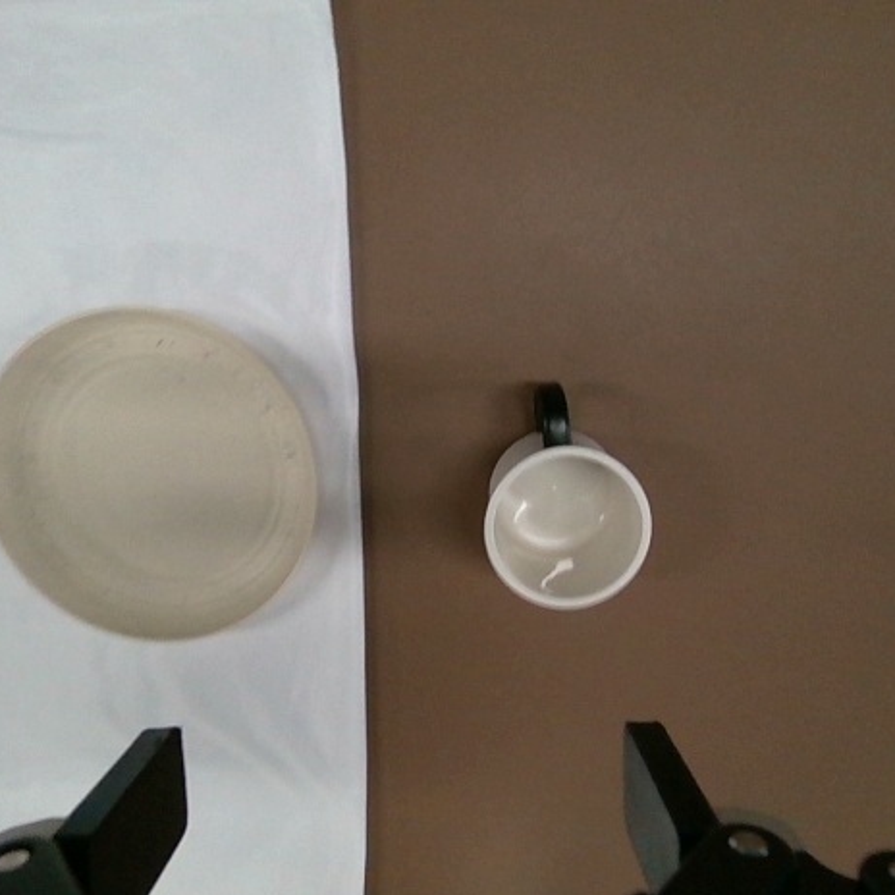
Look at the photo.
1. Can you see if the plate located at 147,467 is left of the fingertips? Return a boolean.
true
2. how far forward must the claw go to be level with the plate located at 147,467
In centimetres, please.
34.9 centimetres
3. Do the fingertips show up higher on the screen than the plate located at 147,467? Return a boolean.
false
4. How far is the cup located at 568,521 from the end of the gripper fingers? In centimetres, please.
35.0 centimetres
